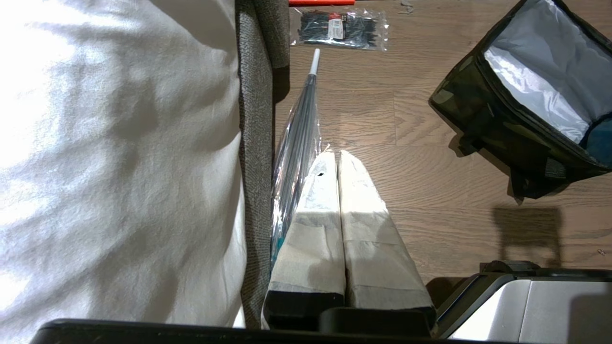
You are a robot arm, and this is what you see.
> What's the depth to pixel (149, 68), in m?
0.172
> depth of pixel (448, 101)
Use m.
0.625
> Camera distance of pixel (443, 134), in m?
0.622
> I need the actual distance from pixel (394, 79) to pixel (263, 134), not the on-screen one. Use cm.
35.9
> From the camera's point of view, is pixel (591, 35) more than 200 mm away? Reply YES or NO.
YES
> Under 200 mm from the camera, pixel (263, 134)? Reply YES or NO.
NO
